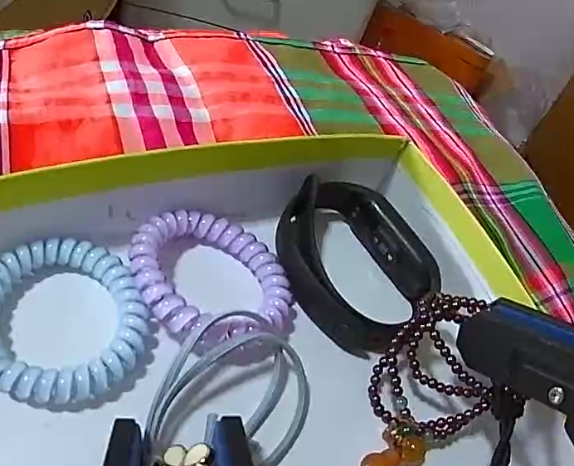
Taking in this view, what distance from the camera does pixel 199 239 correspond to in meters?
0.170

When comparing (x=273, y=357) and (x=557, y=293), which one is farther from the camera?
(x=557, y=293)

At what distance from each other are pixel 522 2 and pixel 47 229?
4.234 ft

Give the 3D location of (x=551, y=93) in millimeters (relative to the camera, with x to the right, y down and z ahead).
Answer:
(732, -391, 1225)

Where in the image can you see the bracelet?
[423, 387]

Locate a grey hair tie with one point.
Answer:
(269, 387)

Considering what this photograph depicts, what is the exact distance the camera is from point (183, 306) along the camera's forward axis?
14.4cm

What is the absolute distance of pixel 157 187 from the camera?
0.156 metres

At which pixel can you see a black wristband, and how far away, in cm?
(357, 263), 19.2 cm

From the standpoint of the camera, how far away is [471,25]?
1.137 meters

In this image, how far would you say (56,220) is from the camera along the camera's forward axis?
0.141 m

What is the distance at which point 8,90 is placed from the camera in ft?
0.602

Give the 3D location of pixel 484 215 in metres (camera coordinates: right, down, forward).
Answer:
(0.101, -0.011, 0.247)

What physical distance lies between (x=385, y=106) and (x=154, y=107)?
0.135m

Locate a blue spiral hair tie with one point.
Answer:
[58,325]

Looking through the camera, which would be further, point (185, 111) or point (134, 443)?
point (185, 111)

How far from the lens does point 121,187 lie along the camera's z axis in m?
0.148

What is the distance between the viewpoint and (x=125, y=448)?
9.7 cm

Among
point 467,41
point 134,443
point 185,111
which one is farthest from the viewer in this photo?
point 467,41

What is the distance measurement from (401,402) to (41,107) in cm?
16.9

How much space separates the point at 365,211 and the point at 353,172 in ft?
0.055
